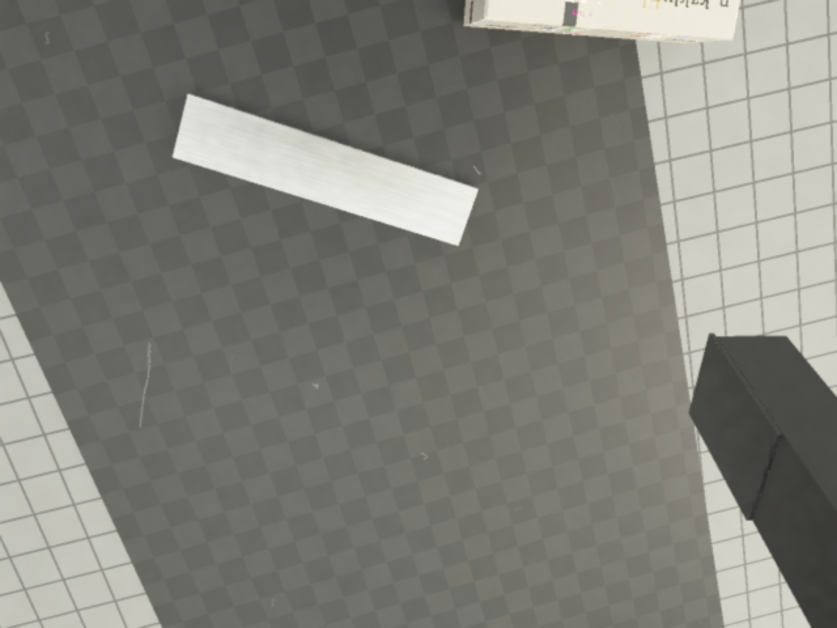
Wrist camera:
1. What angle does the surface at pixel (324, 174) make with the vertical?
roughly 90 deg
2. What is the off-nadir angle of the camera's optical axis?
roughly 19 deg
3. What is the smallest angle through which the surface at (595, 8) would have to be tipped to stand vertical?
roughly 90 deg
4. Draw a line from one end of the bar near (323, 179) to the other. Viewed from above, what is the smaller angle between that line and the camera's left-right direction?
roughly 19 deg
